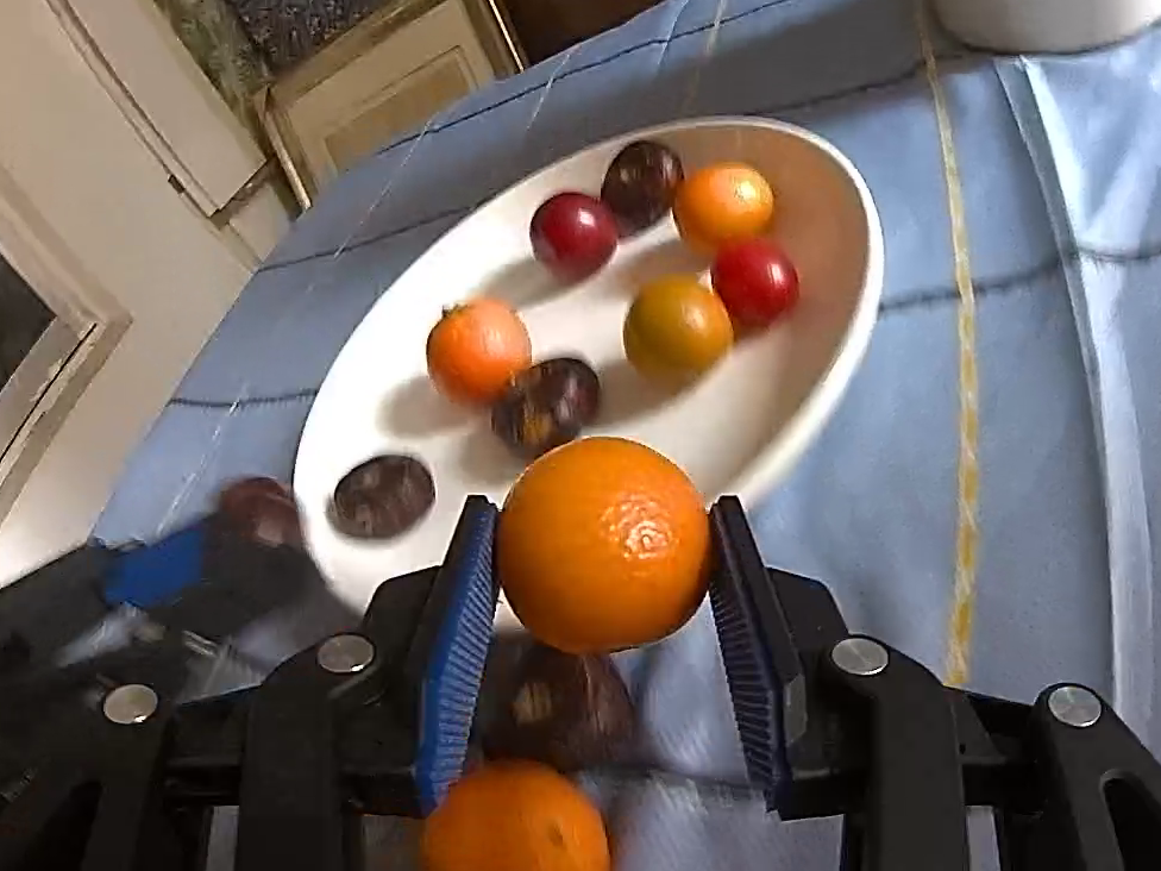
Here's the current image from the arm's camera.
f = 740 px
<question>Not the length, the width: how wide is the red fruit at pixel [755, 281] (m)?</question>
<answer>about 0.03 m</answer>
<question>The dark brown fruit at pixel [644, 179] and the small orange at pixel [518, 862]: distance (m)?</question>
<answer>about 0.28 m</answer>
